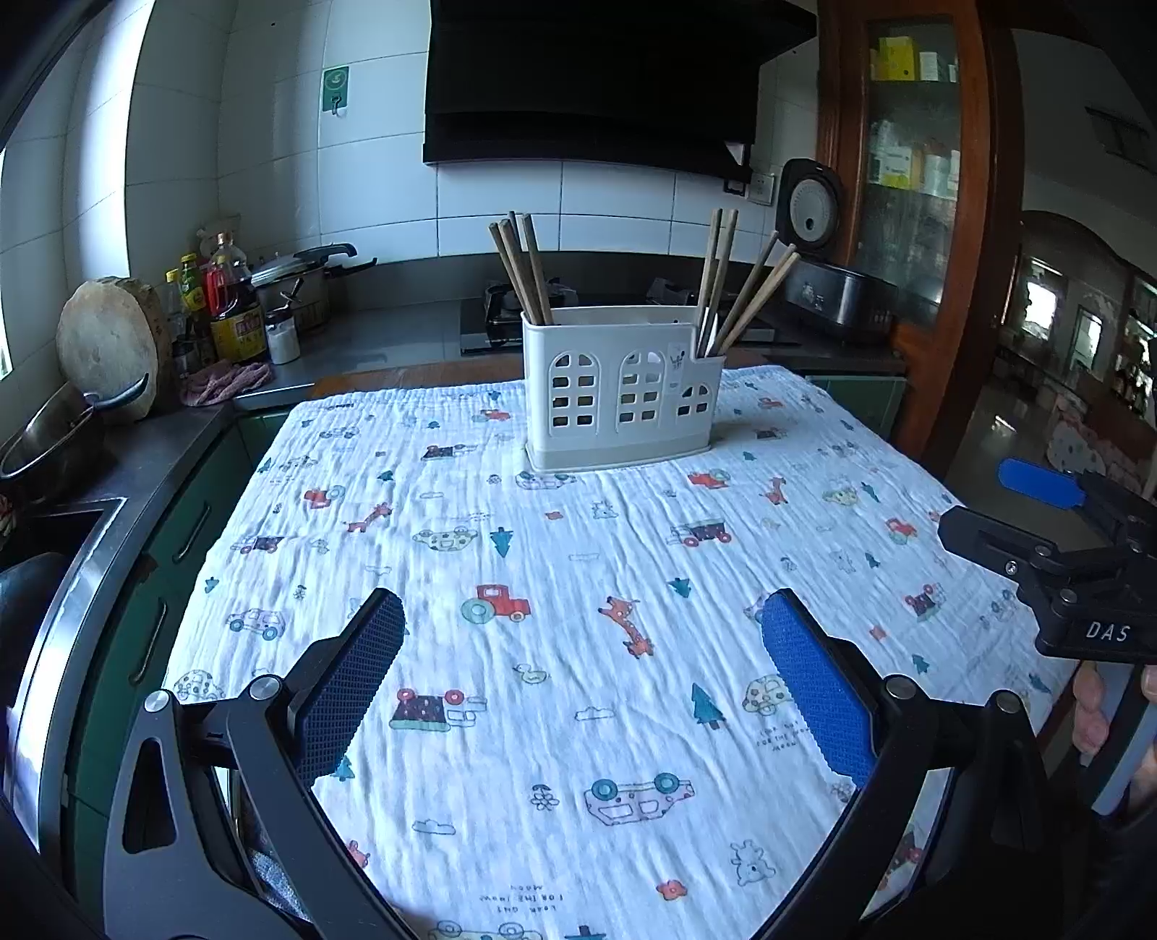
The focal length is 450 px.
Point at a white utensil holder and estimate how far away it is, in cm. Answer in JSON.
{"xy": [616, 390], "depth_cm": 39.2}
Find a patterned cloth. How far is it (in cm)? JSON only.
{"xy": [584, 742], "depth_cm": 20.9}
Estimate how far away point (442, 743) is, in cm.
20.1
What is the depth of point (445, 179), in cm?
93.7
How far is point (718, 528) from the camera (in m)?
0.359
